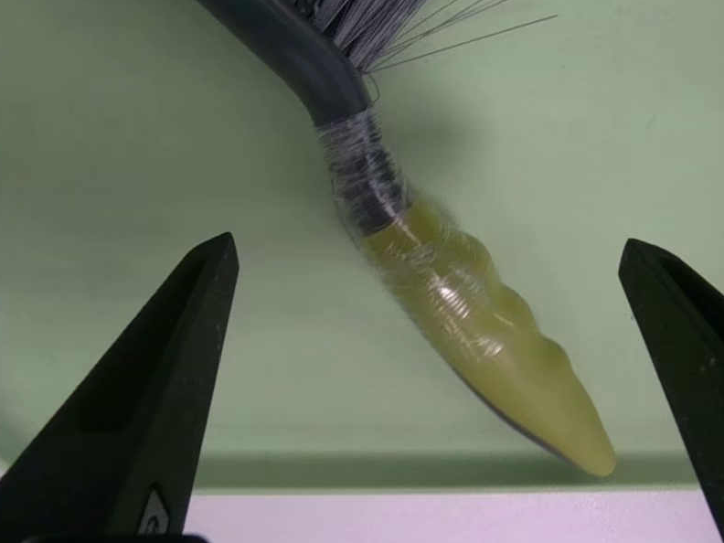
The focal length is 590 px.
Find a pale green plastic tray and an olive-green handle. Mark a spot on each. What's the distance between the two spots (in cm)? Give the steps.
Pale green plastic tray: at (708, 118), depth ~ 18.3 cm
Olive-green handle: at (469, 312), depth ~ 16.1 cm
Offset in the image plane ~ 9.8 cm
Depth offset = 18.3 - 16.1 = 2.2 cm
Straight-line distance = sqrt(offset in the image plane**2 + depth offset**2) = sqrt(9.8**2 + 2.2**2) = 10.0 cm
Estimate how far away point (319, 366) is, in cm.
19.0
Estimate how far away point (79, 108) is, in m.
0.163
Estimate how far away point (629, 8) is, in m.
0.172
